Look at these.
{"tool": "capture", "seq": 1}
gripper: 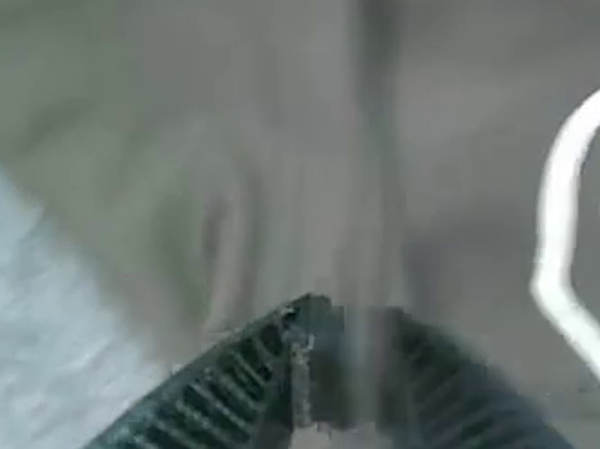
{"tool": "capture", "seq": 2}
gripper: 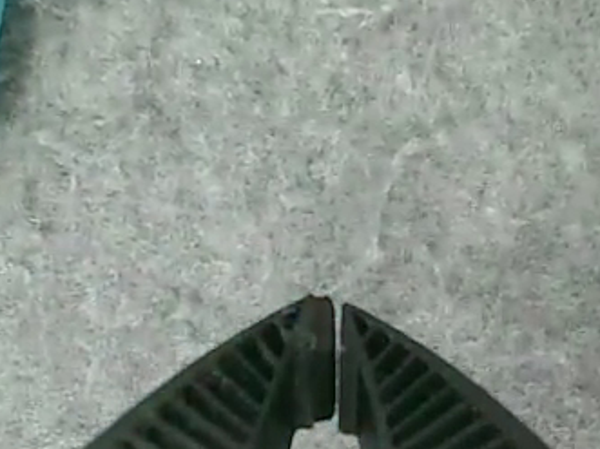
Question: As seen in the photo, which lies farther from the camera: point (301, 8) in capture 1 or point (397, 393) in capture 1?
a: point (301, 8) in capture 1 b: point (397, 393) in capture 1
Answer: a

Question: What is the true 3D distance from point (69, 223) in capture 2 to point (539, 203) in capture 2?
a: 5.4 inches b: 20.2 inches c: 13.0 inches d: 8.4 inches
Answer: a

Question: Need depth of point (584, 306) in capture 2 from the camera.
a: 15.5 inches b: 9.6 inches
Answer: b

